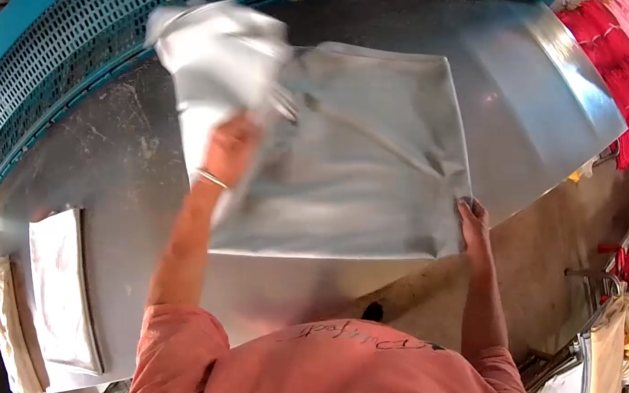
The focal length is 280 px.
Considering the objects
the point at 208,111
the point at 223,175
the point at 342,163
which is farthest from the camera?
the point at 342,163

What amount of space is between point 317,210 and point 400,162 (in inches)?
7.83

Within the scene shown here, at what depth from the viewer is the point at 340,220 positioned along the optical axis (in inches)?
20.73

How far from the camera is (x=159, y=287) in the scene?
0.29 metres

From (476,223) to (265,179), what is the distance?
1.372 ft

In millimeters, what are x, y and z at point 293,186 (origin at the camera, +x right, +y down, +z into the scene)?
(-41, -21, 551)

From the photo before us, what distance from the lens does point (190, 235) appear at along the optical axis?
0.34 meters

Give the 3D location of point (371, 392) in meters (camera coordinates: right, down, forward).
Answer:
(0.046, 0.157, 0.182)

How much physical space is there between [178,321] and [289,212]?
12.22 inches

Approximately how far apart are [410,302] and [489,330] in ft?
3.33

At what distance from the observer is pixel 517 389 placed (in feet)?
0.65

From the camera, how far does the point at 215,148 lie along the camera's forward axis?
0.35 m

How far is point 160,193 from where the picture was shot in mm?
551

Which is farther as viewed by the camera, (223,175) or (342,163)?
(342,163)

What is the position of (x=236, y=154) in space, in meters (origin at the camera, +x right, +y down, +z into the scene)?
(-0.101, -0.055, 0.353)

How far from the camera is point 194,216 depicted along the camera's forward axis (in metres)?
0.35

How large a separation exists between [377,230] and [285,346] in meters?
0.33

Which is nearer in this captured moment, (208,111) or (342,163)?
(208,111)

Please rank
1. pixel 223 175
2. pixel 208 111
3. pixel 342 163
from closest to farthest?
pixel 223 175
pixel 208 111
pixel 342 163

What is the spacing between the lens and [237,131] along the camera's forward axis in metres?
0.34

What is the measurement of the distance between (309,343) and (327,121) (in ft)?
1.49

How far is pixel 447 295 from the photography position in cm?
118.4
